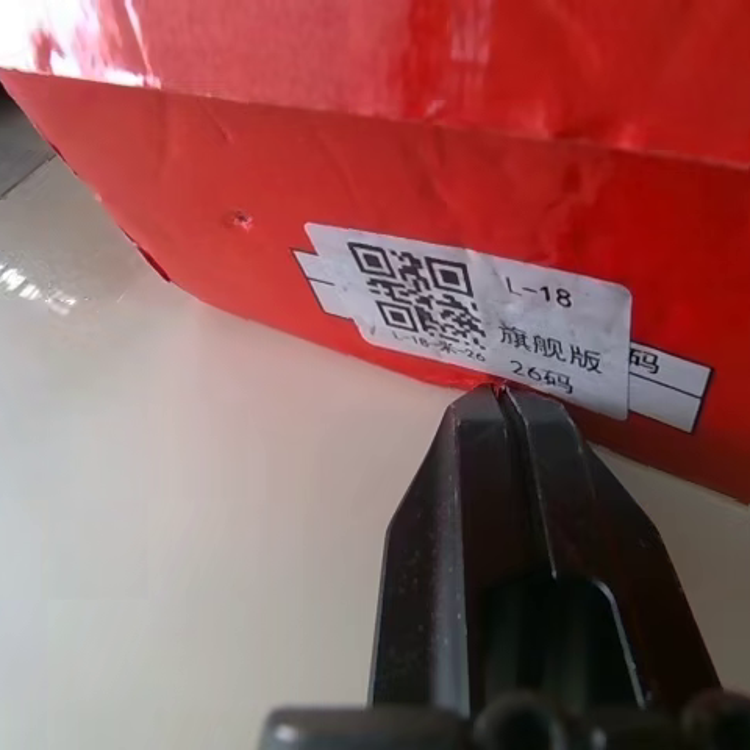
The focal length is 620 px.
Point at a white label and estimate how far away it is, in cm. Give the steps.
Pixel: (463, 314)
Opposite edges: (297, 254), (629, 355)
Size in pixels = √((629 - 297)² + (355 - 254)²) = 347 px
Physical size ≈ 4.8 cm
Depth = focal length · physical size / size in pixels = 620 · 4.8 / 347 = 8.6 cm
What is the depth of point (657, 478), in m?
0.097
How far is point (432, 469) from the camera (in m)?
0.071
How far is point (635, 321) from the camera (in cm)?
7.0
